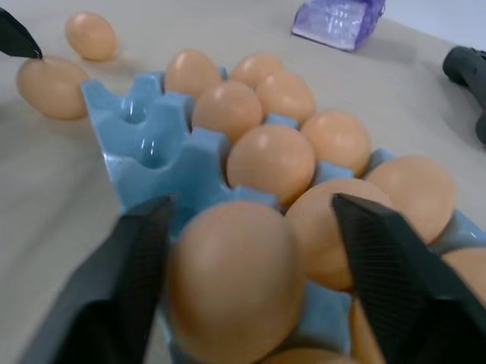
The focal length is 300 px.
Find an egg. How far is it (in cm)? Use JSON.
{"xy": [235, 295], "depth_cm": 7.6}
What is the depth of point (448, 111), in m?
0.299
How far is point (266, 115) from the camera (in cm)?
18.0
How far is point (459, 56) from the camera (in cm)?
36.0
